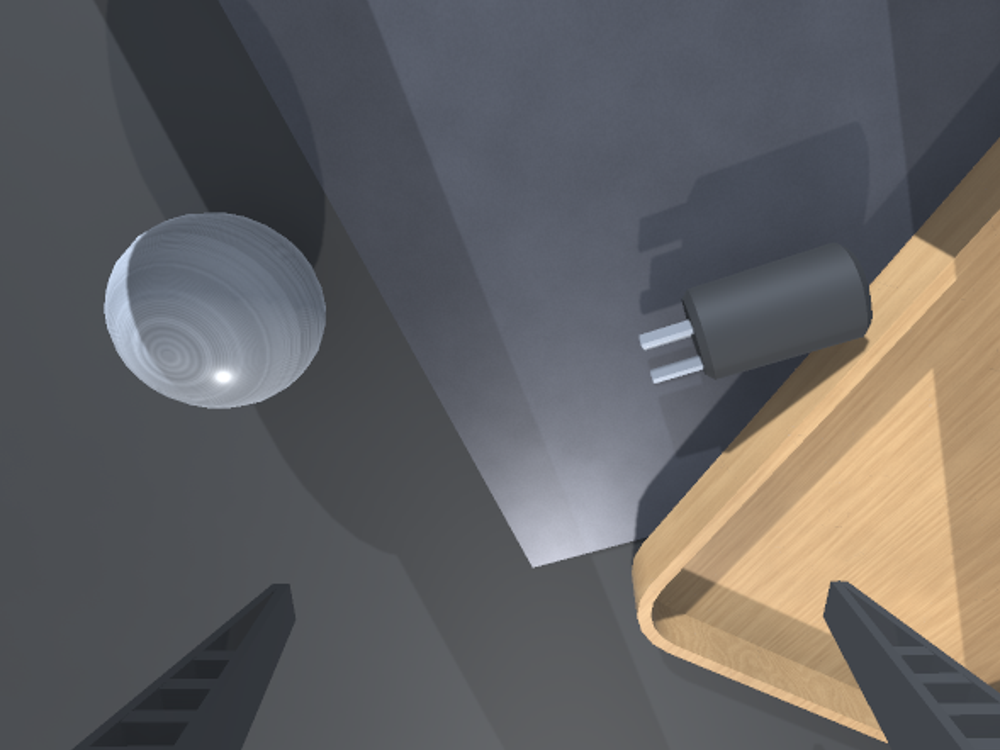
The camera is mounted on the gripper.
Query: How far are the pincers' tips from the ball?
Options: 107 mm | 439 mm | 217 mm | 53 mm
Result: 107 mm
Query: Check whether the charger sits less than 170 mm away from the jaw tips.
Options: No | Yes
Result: Yes
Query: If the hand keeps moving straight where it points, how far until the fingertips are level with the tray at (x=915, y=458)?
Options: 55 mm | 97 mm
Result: 97 mm
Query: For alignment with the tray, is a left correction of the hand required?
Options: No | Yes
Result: No
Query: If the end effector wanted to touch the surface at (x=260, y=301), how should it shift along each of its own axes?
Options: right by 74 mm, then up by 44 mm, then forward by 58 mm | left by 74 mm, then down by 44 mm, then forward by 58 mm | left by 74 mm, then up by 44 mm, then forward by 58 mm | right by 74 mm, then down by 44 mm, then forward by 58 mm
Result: left by 74 mm, then up by 44 mm, then forward by 58 mm
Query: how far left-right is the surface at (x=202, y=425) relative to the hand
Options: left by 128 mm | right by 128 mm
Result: left by 128 mm
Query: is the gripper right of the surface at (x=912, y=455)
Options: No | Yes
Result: No
